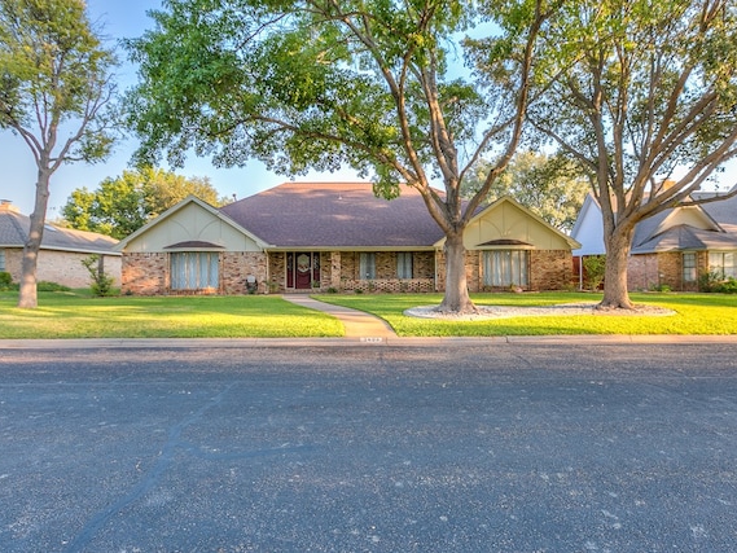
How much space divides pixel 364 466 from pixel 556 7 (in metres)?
10.4

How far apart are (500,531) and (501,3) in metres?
12.0

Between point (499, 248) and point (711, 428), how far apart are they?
18489mm

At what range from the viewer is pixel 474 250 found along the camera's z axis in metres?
22.5

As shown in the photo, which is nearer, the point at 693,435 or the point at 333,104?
the point at 693,435

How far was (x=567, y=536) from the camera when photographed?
8.43 ft

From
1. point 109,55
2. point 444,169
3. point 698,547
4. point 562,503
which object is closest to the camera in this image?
point 698,547

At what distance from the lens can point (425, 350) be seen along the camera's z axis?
27.8 feet

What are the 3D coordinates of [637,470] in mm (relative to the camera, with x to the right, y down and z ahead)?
(2151, 1548, 3408)

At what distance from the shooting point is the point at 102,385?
6080 mm

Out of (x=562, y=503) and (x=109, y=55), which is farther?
(x=109, y=55)

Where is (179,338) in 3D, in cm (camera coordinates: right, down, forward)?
(-416, 137, 959)

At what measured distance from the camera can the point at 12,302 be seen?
17607 millimetres

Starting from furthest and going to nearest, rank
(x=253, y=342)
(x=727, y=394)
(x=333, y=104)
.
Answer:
(x=333, y=104)
(x=253, y=342)
(x=727, y=394)

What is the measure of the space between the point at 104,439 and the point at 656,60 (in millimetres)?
16427

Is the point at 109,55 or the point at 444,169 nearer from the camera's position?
the point at 444,169

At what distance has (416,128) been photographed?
558 inches

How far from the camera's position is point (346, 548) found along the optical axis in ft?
8.19

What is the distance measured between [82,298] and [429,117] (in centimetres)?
1699

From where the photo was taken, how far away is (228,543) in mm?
2556

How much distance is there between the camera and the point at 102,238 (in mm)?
35404

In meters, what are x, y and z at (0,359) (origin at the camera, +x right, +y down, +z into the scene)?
(-6.59, 1.48, 7.86)

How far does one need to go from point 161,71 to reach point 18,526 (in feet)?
32.2
